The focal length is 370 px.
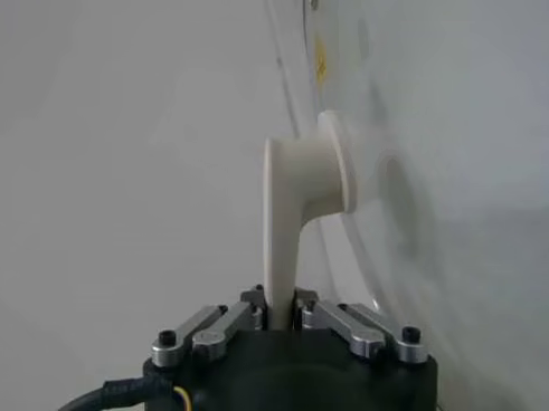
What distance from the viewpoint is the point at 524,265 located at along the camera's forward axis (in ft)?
0.411

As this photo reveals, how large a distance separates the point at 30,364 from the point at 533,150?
0.631 metres

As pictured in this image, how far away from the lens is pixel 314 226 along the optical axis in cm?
53.6

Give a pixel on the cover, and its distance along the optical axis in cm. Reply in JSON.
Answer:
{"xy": [456, 168], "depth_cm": 15.2}

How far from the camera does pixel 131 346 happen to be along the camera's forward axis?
0.518 meters

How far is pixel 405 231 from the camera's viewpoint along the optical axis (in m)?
0.223

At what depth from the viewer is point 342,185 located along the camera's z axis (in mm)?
227

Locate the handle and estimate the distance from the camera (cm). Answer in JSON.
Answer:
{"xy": [289, 211], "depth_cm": 21.5}

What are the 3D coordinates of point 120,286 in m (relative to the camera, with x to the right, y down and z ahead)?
(-0.222, 0.116, 0.515)

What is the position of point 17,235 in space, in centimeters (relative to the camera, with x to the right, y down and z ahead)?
(-36.5, 4.2, 50.0)

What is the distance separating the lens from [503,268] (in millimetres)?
137

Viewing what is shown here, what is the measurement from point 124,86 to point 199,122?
0.117 m

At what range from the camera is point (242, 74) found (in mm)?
523

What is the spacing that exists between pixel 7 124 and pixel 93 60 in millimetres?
150

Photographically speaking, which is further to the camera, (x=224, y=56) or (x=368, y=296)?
(x=224, y=56)

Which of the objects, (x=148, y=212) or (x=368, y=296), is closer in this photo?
(x=368, y=296)

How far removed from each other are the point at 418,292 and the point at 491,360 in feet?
0.220

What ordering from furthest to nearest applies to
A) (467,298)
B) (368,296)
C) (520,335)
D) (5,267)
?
(5,267) > (368,296) > (467,298) > (520,335)

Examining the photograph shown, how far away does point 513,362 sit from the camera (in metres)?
0.145
